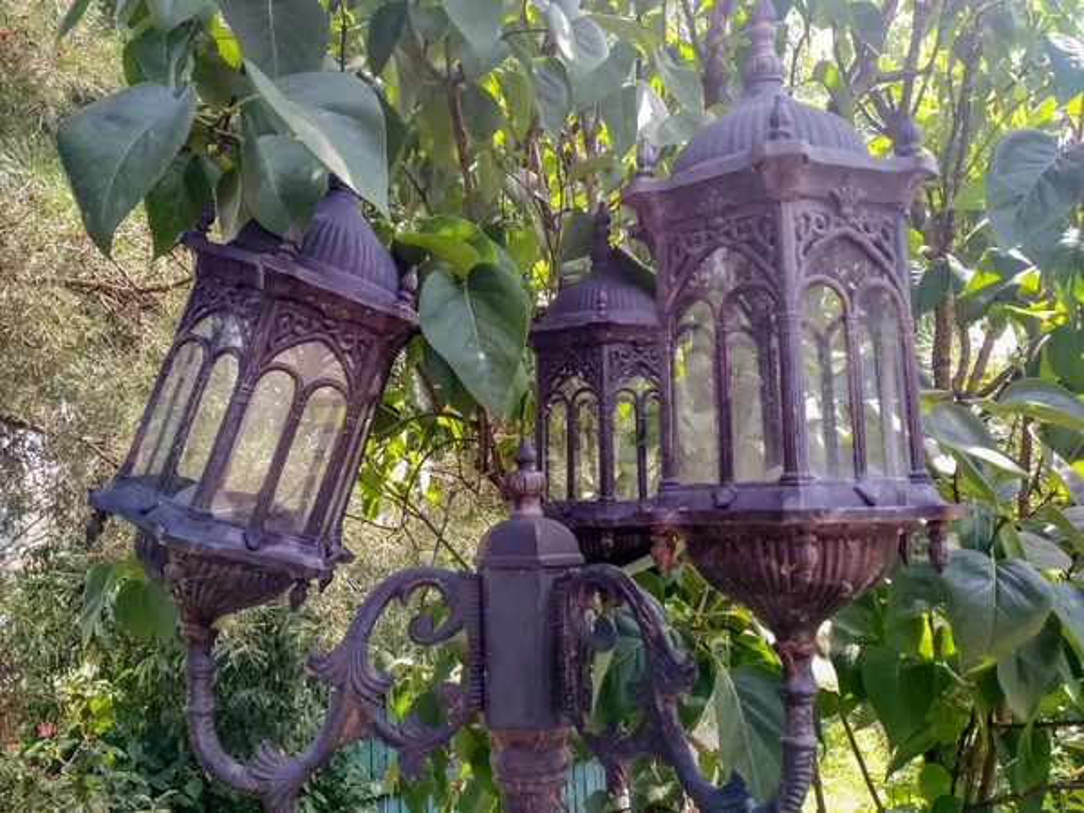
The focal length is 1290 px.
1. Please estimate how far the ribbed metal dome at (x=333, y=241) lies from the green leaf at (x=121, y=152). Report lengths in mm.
215 mm
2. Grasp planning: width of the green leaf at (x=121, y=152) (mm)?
66 mm
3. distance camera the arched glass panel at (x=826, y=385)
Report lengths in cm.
89.0 cm
